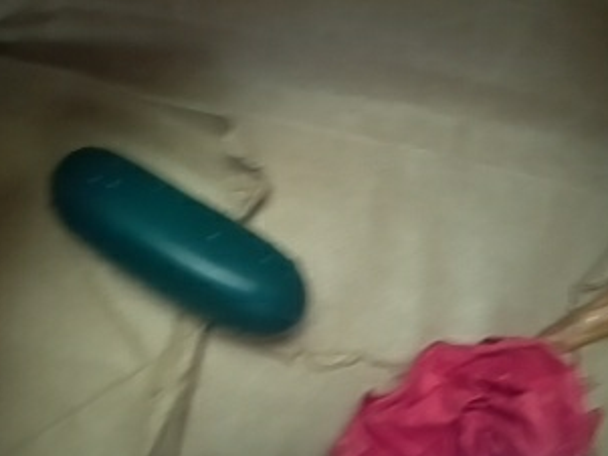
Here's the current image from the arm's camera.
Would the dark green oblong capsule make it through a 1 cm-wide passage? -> no
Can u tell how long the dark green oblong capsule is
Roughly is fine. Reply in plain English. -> Looks like 7 cm.
